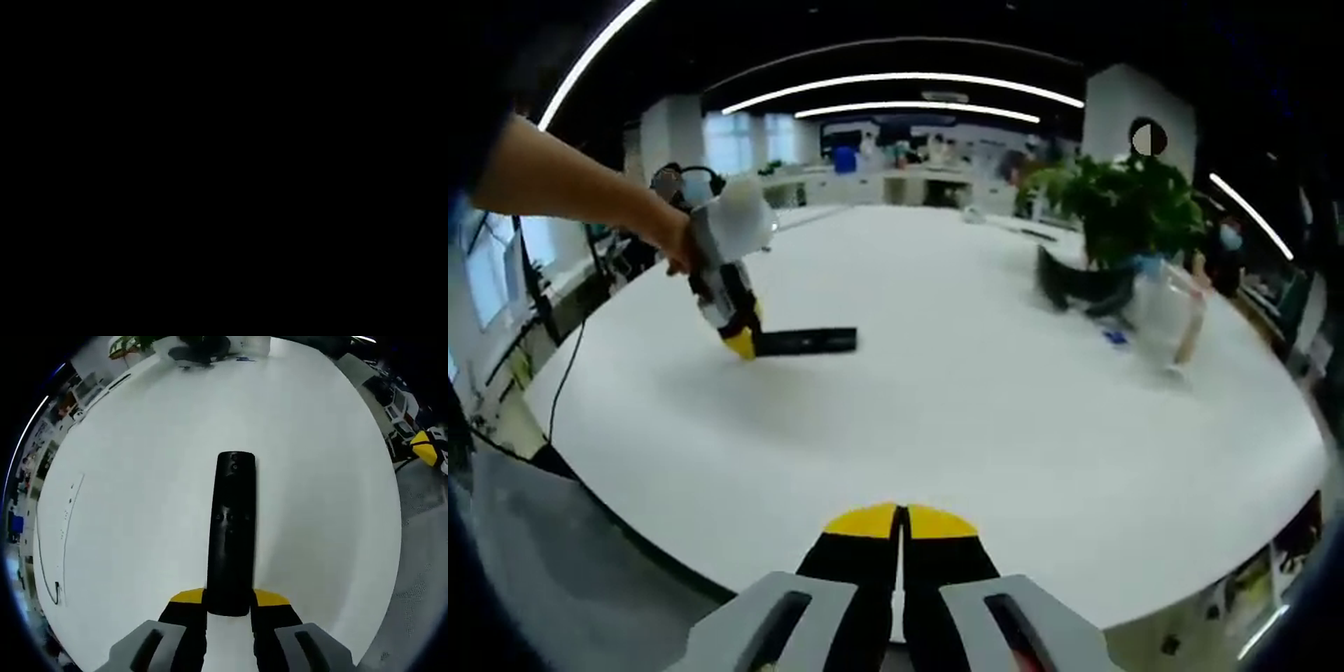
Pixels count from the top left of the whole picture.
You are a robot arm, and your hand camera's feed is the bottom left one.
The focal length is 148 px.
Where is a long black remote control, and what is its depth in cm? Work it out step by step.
Pixel: (231, 532)
Edges: (210, 531), (254, 535)
Span in the image = √((254 − 210)² + (535 − 531)²) = 44 px
Physical span ≈ 3.6 cm
Depth = focal length × physical span ÷ span in the image = 148 × 3.6 ÷ 44 = 12.1 cm
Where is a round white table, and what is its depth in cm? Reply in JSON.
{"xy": [140, 475], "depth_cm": 15.4}
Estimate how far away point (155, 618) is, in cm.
11.9
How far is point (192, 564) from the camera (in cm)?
13.1
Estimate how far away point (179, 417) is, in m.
0.17
